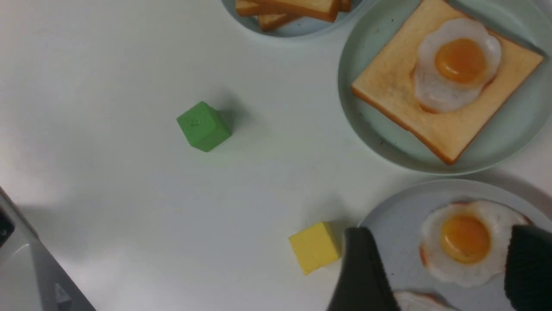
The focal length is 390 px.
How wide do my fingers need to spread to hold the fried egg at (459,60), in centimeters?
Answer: Approx. 8.6 centimeters
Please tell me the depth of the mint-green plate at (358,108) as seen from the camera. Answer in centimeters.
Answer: Approx. 38.2 centimeters
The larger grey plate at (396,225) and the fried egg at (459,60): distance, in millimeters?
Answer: Approx. 152 millimeters
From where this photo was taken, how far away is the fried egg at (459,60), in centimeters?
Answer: Approx. 33.6 centimeters
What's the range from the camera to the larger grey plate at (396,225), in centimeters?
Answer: Approx. 35.2 centimeters
